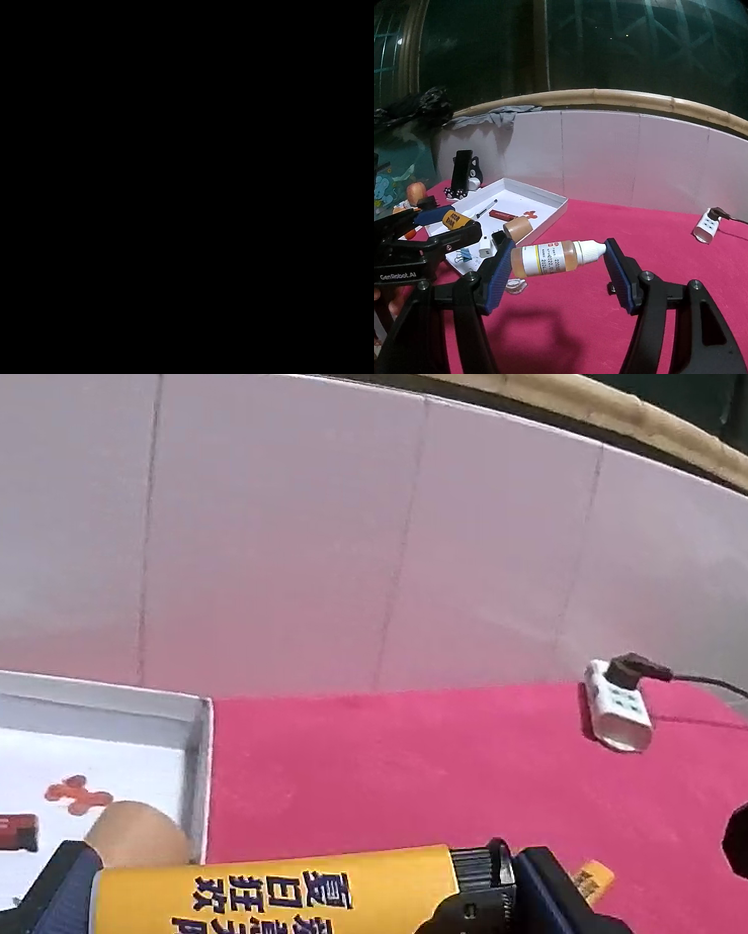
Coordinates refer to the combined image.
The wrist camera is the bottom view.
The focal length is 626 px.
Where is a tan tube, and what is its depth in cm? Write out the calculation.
Position in the image: (139, 832)
Endpoints: (86, 835), (188, 835)
Apparent size = 188 - 86 = 102 px
Real size ≈ 4.7 cm
Depth = focal length · real size / apparent size = 626 · 4.7 / 102 = 28.8 cm
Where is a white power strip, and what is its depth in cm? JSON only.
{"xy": [619, 711], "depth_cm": 49.5}
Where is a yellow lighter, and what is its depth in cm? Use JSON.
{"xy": [301, 917], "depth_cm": 10.3}
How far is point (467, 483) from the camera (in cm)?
46.3
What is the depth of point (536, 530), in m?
0.506
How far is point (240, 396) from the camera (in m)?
0.378
